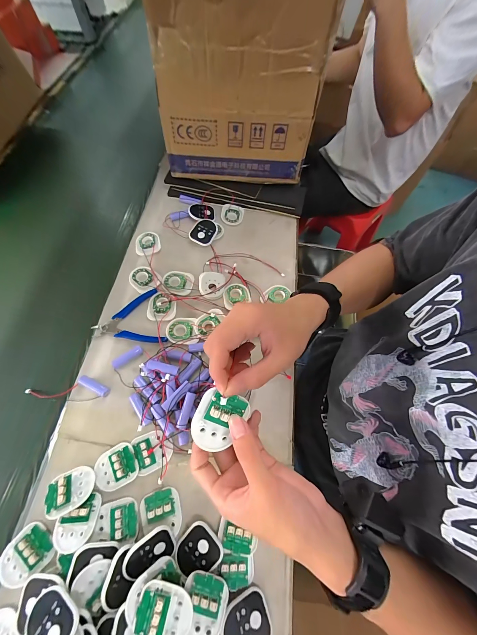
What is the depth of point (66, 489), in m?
0.323
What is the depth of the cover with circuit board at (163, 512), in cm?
32.7
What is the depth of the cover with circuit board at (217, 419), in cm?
23.8
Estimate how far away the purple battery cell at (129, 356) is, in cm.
40.7
